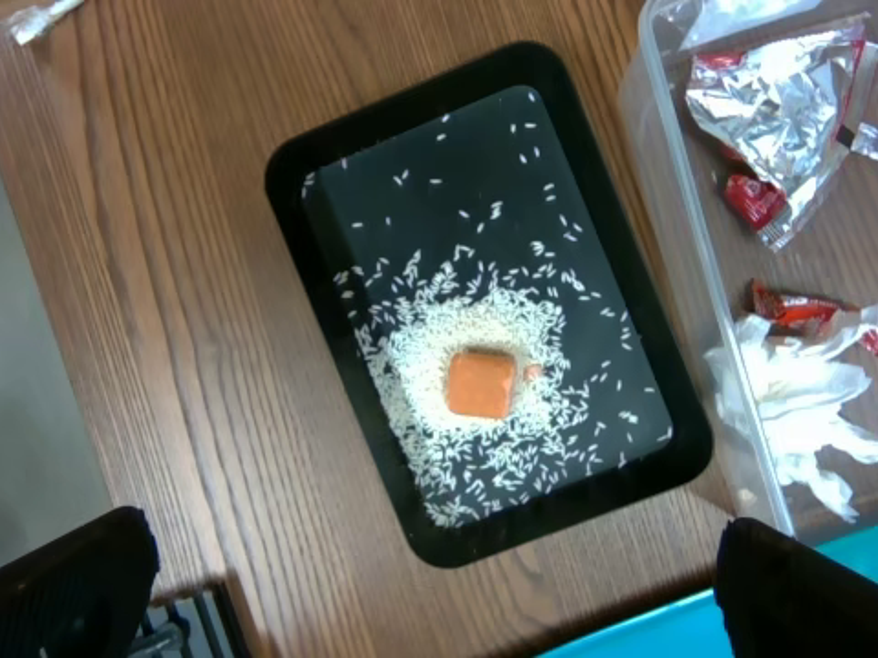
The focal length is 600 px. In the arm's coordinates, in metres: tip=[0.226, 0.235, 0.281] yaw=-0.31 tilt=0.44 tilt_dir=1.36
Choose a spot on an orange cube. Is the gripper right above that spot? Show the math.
Orange cube: at (481, 373)
Spot straight below the gripper: (454, 379)
Offset right in the image ≈ 0.016 m
Offset up in the image ≈ 0.004 m
Image right, in the arm's axes = (cos(yaw), sin(yaw)) = (cos(-0.31), sin(-0.31)) = (0.952, -0.305)
Image up, in the arm's axes = (-sin(yaw), cos(yaw)) = (0.305, 0.952)
Move = offset right * image right + offset up * image up = 0.016 * (0.952, -0.305) + 0.004 * (0.305, 0.952) = (0.016, -0.001) m
Goal = tip + move = (0.226, 0.235) + (0.016, -0.001) = (0.242, 0.234) m
Distance to move = sqrt(0.016^2 + (-0.001)^2) = 0.016 m
Lined up (within 0.02 m)? 0.016 < 0.02, so yes
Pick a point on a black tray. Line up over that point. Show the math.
Black tray: at (522, 64)
Spot straight below the gripper: (454, 379)
Offset right in the image ≈ 0.040 m
Offset up in the image ≈ 0.194 m
Image right, in the arm's axes = (cos(yaw), sin(yaw)) = (cos(-0.31), sin(-0.31)) = (0.952, -0.305)
Image up, in the arm's axes = (-sin(yaw), cos(yaw)) = (0.305, 0.952)
Move = offset right * image right + offset up * image up = 0.040 * (0.952, -0.305) + 0.194 * (0.305, 0.952) = (0.097, 0.172) m
Goal = tip + move = (0.226, 0.235) + (0.097, 0.172) = (0.323, 0.407) m
Distance to move = sqrt(0.097^2 + 0.172^2) = 0.197 m
Lined up already (within 0.02 m)? 0.197 >= 0.02, so no
